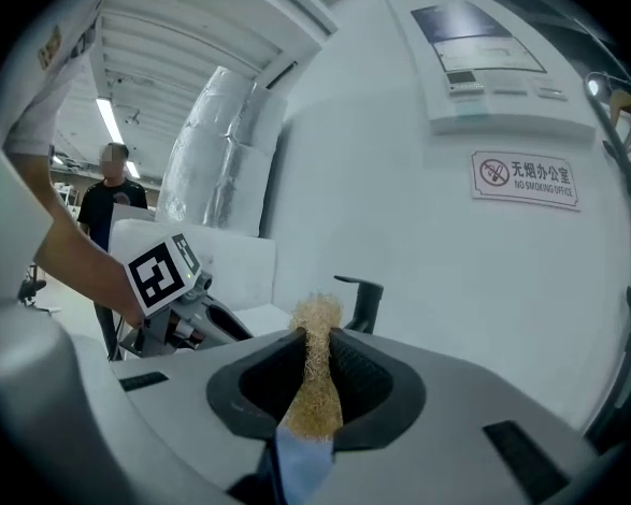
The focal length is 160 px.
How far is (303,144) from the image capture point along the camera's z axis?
0.587m

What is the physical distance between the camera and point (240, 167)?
1.681ft

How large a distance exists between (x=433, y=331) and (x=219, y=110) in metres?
0.904

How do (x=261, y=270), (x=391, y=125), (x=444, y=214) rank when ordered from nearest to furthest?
(x=444, y=214), (x=391, y=125), (x=261, y=270)

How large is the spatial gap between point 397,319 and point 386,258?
0.138m

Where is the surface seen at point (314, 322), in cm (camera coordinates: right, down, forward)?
(-0.1, 4.8, 10.7)

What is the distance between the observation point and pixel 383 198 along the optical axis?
0.370m

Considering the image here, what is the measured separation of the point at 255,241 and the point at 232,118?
47.5 centimetres

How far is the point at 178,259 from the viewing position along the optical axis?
13.7 cm

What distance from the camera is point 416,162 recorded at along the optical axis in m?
0.318

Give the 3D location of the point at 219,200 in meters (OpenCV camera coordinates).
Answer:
(-0.317, -0.171, 0.479)

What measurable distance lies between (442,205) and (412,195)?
2.81 inches

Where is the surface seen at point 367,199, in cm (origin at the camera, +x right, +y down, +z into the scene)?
(13.4, -13.8, 39.7)

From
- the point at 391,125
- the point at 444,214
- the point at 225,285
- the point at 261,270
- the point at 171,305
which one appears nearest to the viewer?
the point at 171,305

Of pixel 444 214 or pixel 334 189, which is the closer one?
pixel 444 214

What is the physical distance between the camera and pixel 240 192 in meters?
0.527

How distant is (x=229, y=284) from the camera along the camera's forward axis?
0.482 m

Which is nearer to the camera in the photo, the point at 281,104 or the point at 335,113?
the point at 335,113

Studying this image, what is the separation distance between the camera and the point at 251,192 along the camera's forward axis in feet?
1.822

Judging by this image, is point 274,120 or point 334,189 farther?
point 274,120

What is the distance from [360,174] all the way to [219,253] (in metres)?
0.474

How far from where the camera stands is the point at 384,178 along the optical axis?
37.0 centimetres

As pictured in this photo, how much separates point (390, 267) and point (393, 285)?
41mm
